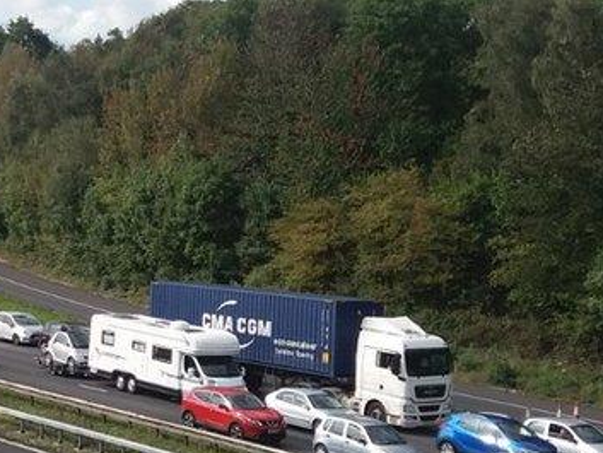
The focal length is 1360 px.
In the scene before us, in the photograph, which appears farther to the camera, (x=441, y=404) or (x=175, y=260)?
(x=175, y=260)

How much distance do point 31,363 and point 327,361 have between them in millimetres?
13899

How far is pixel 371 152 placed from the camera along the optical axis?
70593mm

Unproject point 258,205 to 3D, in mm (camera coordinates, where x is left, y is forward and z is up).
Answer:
(2252, 71696, 1069)

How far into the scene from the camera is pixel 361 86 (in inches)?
2794

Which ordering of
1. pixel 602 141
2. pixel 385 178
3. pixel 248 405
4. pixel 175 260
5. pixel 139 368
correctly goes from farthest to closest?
pixel 175 260 > pixel 385 178 > pixel 602 141 > pixel 139 368 > pixel 248 405

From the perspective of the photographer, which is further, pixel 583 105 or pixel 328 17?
pixel 328 17

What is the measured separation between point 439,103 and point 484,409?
33.4m

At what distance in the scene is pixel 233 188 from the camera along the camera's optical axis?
7447 cm

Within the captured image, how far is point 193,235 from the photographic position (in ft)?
242

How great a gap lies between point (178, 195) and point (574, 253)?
27.2m

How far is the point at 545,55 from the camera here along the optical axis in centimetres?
5968

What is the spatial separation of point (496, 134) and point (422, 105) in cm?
1249

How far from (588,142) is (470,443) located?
2189 centimetres

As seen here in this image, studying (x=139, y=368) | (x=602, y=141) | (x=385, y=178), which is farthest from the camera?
(x=385, y=178)

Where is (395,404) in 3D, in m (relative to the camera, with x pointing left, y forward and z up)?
(-2.76, 39.77, -5.22)

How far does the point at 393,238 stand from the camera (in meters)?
60.6

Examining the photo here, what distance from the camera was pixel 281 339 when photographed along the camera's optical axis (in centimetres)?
4414

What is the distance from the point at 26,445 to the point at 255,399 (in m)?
6.51

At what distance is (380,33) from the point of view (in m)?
74.6

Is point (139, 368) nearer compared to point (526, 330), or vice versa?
point (139, 368)

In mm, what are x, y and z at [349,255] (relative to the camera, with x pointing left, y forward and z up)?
(-2246, 63919, -1374)

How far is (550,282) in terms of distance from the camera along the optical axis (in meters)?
55.4
